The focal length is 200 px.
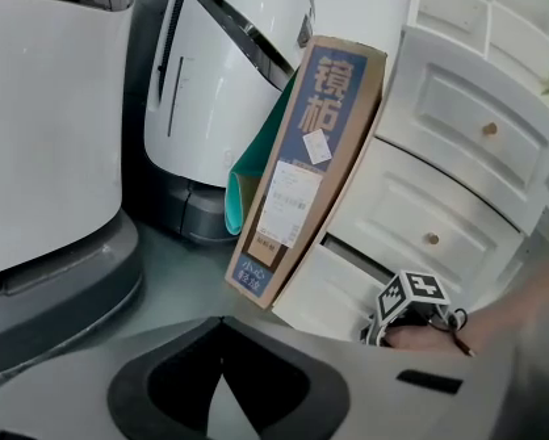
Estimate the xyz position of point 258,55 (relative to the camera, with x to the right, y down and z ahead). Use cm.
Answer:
(-1.9, -44.1, 45.3)

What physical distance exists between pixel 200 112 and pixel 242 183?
235 mm

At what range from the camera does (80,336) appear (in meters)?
0.223

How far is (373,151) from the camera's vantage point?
375mm

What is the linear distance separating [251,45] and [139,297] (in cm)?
74.5

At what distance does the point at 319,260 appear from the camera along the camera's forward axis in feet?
1.559

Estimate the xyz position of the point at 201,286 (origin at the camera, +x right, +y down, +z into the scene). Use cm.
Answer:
(-21.2, 20.5, 54.9)

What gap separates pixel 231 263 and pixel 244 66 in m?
0.555

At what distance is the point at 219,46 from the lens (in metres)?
0.415

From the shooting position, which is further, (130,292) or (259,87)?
(259,87)

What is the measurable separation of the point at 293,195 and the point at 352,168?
133 mm

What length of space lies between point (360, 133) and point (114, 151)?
1.455ft

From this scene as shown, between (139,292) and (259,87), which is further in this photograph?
(259,87)

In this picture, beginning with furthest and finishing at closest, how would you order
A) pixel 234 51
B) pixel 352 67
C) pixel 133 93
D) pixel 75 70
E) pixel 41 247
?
pixel 133 93
pixel 234 51
pixel 352 67
pixel 41 247
pixel 75 70

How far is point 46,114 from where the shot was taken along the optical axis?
11.1 centimetres

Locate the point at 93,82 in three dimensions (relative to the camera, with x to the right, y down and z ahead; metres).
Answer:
(-0.217, -0.186, 0.156)

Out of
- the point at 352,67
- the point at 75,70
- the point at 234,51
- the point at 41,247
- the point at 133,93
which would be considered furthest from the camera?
the point at 133,93

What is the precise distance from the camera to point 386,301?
11.51 inches

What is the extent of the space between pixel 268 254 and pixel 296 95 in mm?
372

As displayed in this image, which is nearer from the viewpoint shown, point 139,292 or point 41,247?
point 41,247

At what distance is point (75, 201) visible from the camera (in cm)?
19.3

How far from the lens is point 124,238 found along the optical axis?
12.85 inches

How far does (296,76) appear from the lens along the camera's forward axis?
1.269 feet
